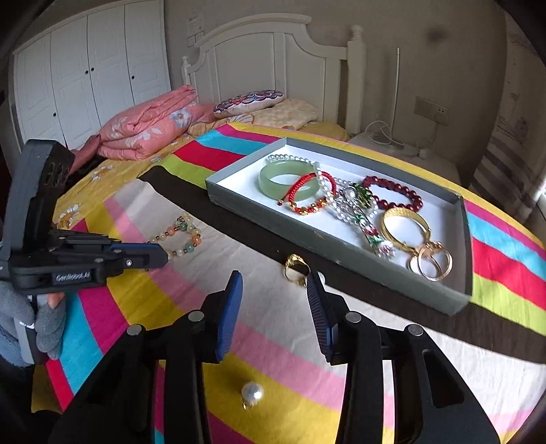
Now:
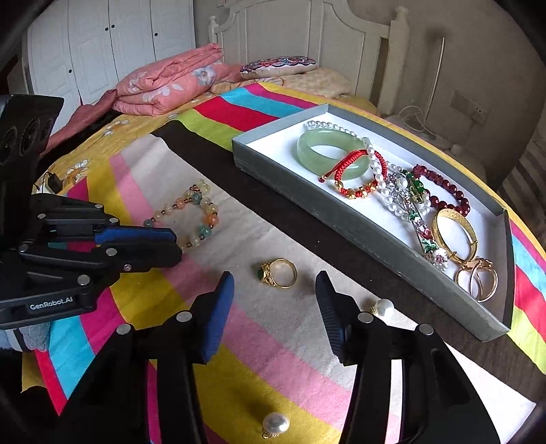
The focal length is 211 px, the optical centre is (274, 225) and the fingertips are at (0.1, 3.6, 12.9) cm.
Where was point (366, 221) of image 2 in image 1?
[315, 231]
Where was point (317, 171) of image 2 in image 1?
[275, 197]
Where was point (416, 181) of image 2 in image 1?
[364, 190]
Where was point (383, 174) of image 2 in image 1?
[332, 190]
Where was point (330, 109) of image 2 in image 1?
[288, 141]
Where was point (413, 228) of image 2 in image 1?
[361, 229]
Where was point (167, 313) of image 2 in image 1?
[167, 317]
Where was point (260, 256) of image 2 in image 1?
[233, 266]
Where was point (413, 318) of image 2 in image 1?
[373, 303]
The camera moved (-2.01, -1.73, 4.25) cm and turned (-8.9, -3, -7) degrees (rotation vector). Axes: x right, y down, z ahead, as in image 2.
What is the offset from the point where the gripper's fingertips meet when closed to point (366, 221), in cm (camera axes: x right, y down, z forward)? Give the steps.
Match in image 1: (315, 231)
Lens distortion: too large to triangulate
Estimated depth ≈ 12.3 cm
Right of the camera ≈ 5.8 cm
Down from the camera ≈ -0.3 cm
From the fingertips = (right, down, depth) - fingertips = (5.8, -0.3, 12.3) - (0.1, 3.6, 12.9) = (5.7, -3.9, -0.6) cm
Would the fingertips close on that exact spot? no
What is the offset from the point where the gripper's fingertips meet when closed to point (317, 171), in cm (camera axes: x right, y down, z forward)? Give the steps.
Match in image 1: (275, 197)
Lens distortion: too large to triangulate
Estimated depth ≈ 18.8 cm
Right of the camera ≈ 4.0 cm
Down from the camera ≈ -5.0 cm
From the fingertips = (right, down, depth) - fingertips = (4.0, -5.0, 18.8) - (0.1, 3.6, 12.9) = (3.9, -8.6, 5.9) cm
Would the fingertips close on that exact spot? no
